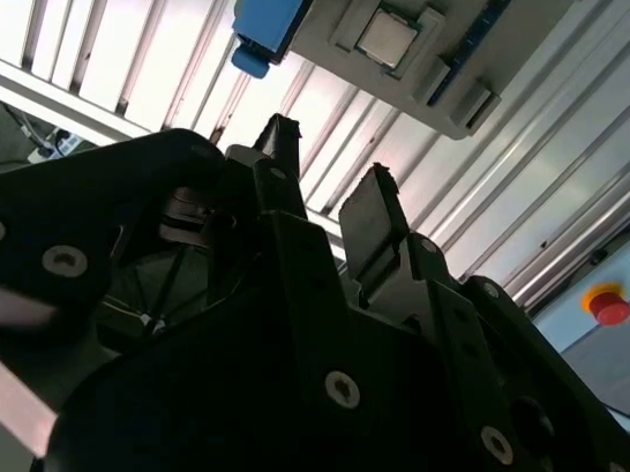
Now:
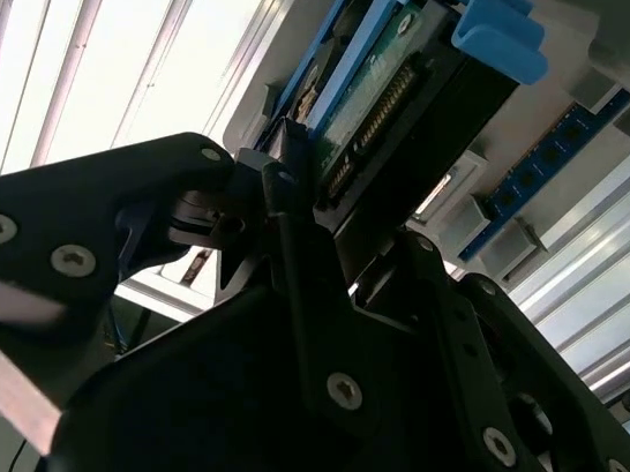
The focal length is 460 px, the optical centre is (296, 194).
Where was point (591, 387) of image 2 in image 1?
[563, 252]
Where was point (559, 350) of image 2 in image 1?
[530, 213]
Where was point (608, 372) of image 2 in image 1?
[576, 235]
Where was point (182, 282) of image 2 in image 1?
hidden
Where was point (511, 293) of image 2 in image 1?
[482, 155]
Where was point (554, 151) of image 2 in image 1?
[497, 3]
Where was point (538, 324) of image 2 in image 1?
[509, 187]
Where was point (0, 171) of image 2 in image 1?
[58, 57]
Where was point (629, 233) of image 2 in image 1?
[576, 90]
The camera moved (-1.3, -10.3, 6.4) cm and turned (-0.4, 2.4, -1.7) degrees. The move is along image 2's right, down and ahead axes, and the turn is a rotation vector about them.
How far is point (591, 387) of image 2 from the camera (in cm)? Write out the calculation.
Same point in image 1: (563, 252)
Lens distortion: small
With the camera's turn undone = (563, 252) rotated by (0.4, -2.4, 1.7) degrees = (536, 255)
Shift in y = 255 - 387 = -132 px
Pixels from centre = 255 - 194 = 61 px
Depth = (focal length × move down - pixels from centre × move ahead) / shift = (460 × (-10.3) - 61 × 6.4) / (-132) = (-4738 - 390.4) / (-132) = -5128.4 / (-132) = 38.9 cm
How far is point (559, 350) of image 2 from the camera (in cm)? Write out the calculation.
Same point in image 1: (530, 213)
Lens distortion: small
With the camera's turn undone = (530, 213) rotated by (0.4, -2.4, 1.7) degrees = (506, 216)
Shift in y = 216 - 350 = -134 px
Pixels from centre = 216 - 194 = 22 px
Depth = (focal length × move down - pixels from centre × move ahead) / shift = (460 × (-10.3) - 22 × 6.4) / (-134) = (-4738 - 140.8) / (-134) = -4878.8 / (-134) = 36.4 cm
